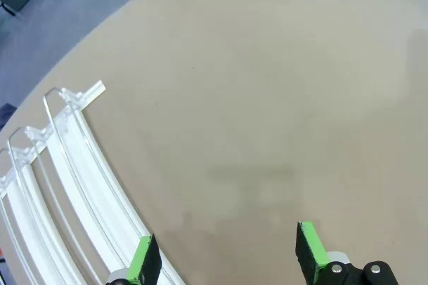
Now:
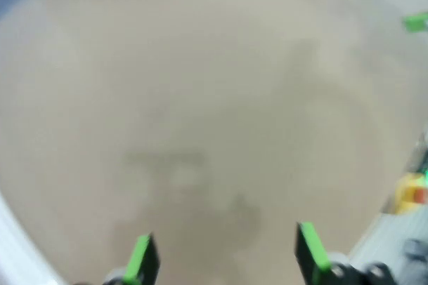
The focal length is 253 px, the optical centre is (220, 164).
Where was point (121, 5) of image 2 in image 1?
[265, 2]
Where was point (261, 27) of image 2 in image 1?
[404, 35]
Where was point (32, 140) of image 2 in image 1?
[171, 136]
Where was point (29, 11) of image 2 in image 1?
[155, 2]
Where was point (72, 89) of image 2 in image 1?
[220, 85]
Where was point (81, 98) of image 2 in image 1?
[232, 96]
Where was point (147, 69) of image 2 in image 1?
[303, 70]
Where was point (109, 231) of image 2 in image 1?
[255, 242]
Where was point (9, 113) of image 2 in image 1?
[141, 105]
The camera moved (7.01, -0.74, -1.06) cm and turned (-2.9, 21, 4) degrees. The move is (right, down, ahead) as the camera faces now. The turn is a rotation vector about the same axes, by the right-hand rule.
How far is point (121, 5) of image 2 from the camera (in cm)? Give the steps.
Same point in image 1: (265, 2)
Lens distortion: too large to triangulate
Depth by eye ≈ 26.4 cm
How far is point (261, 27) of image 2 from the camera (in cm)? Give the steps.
Same point in image 1: (404, 35)
Lens distortion: too large to triangulate
Depth by eye ≈ 30.1 cm
